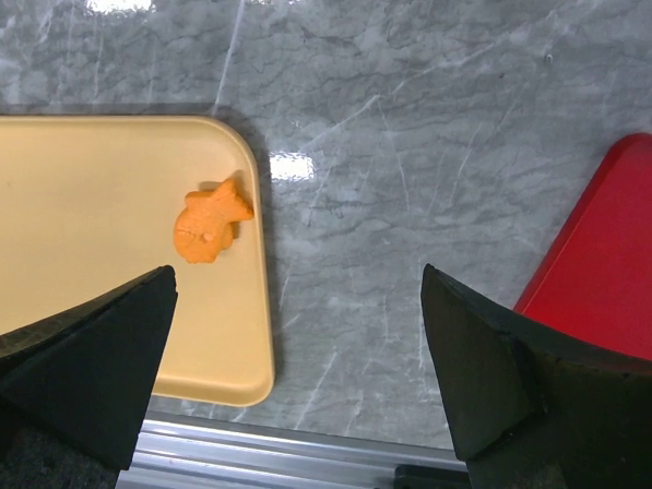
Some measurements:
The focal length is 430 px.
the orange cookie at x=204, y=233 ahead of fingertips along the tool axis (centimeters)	8.4
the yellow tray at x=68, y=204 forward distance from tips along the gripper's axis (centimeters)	11.6
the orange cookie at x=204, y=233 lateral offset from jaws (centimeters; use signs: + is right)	-6.1
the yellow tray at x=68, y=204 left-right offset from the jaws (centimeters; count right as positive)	-16.3
